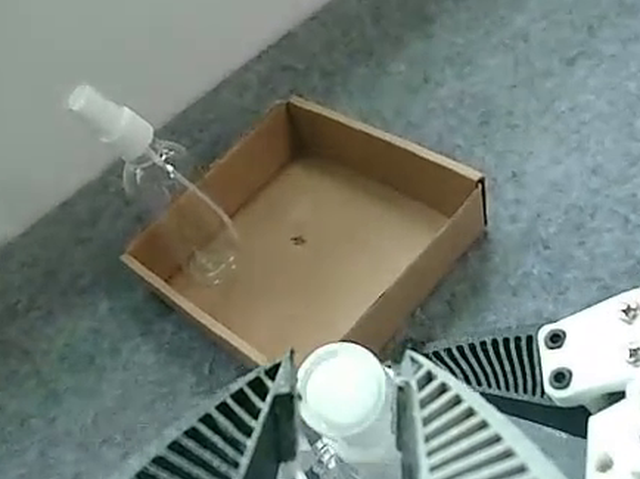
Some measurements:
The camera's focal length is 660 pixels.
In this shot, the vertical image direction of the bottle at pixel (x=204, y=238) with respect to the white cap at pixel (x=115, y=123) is down.
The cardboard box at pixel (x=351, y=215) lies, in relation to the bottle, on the right side of it in the image.
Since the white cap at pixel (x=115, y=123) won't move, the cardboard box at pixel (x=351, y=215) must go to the left in the image to meet it.
